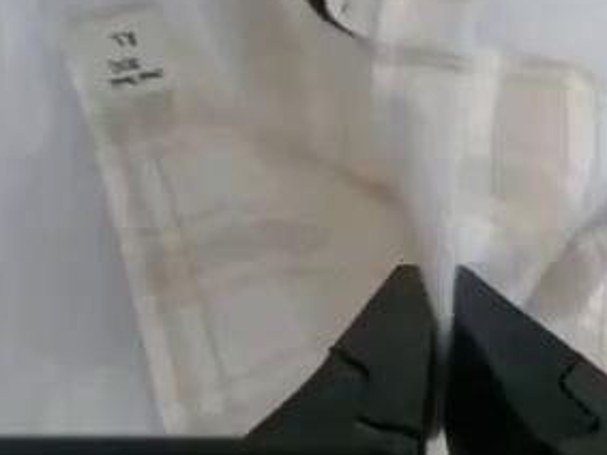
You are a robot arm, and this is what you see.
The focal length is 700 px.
Out of the point at [363, 400] and the point at [297, 372], which is closer in?

the point at [363, 400]

What depth would a depth sensor at the camera report for the point at [453, 451]?

3.6 in

From this vantage point, how far off is the point at [567, 24]?

16.6 in

